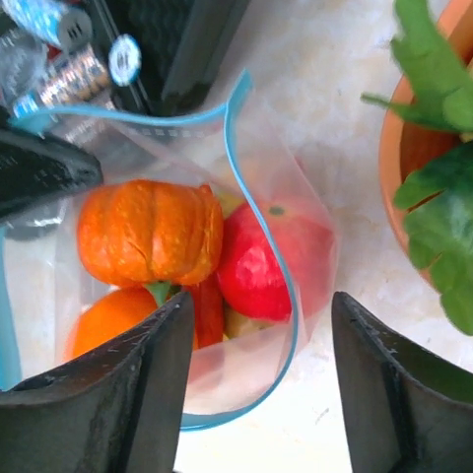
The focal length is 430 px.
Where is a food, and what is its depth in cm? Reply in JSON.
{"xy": [147, 231], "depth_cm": 20.1}
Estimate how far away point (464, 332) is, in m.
0.153
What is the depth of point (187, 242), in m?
0.208
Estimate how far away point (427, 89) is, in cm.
15.7
